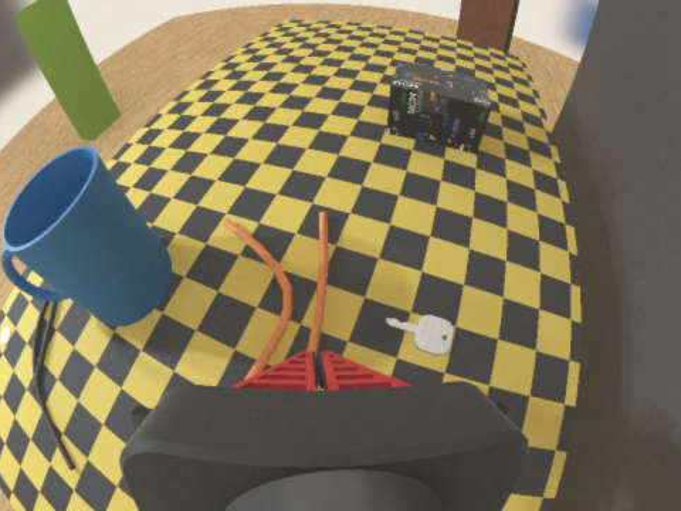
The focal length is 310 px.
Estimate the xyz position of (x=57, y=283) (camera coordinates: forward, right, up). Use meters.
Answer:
(0.137, -0.175, -0.018)

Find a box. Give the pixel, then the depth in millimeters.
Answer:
(437, 107), 272 millimeters

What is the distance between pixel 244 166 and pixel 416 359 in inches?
9.27

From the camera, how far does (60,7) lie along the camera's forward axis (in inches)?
38.19

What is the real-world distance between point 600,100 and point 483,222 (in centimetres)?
43.1

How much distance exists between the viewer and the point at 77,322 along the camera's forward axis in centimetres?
19.9

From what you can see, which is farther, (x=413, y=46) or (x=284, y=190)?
(x=413, y=46)

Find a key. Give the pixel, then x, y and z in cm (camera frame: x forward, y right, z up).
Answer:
[427,334], at (20.0, 5.9, -5.2)

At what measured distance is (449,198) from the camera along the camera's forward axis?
0.883ft

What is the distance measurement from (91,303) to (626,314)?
52.3cm

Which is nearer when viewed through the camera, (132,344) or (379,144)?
(132,344)

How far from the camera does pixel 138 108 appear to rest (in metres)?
1.950

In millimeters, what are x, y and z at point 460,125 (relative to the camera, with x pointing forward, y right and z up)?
(281, 123, 128)

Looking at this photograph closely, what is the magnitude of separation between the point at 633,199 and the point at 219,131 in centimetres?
53.9

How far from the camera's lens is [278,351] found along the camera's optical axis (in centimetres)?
19.7

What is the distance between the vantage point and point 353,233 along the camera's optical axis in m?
0.248

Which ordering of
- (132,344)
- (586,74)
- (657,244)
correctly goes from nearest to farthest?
1. (132,344)
2. (657,244)
3. (586,74)

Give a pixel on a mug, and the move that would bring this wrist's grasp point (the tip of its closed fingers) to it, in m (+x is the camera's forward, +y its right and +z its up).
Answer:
[85,242], offset (-0.015, -0.131, 0.057)

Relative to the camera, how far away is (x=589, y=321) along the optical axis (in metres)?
0.337

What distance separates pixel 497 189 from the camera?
0.277 m

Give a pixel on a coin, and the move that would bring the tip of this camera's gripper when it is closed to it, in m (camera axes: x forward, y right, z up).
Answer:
[4,335], offset (0.032, -0.335, -0.037)
